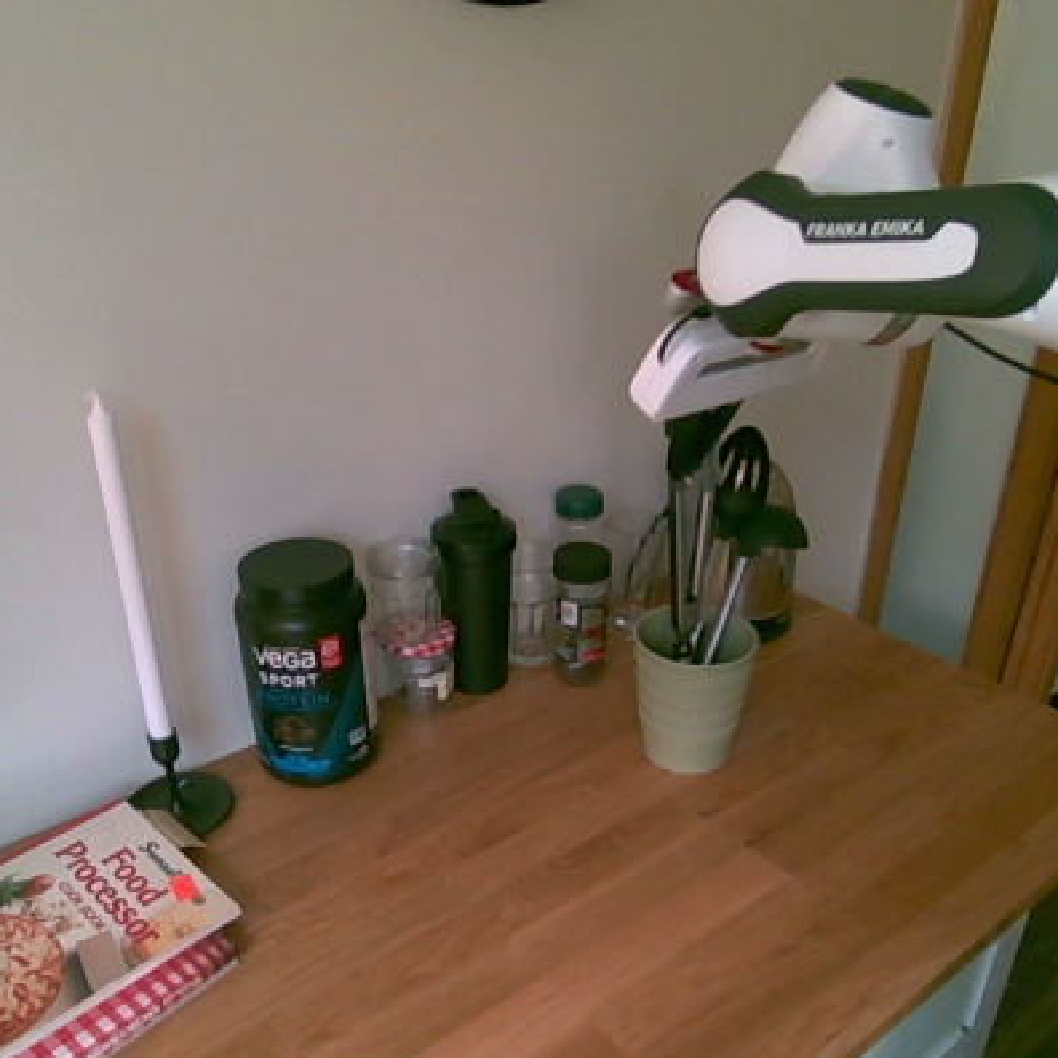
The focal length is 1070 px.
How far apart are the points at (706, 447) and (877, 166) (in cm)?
28.5
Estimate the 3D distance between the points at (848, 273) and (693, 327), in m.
0.207
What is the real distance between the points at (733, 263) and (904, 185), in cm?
13.0
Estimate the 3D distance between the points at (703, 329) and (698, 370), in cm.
3.0
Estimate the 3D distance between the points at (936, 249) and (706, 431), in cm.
37.2
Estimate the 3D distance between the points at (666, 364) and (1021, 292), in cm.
31.7
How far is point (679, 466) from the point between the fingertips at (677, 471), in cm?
1.9
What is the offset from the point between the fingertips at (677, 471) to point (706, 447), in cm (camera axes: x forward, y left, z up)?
-2.8, -2.1, 1.7
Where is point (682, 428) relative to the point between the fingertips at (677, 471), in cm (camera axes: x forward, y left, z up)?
-4.4, 0.3, 3.0
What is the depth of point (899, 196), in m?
0.559
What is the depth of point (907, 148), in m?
0.679
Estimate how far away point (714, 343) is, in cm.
79.3
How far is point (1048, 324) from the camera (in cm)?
51.8
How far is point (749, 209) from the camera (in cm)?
64.3
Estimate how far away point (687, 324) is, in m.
0.782
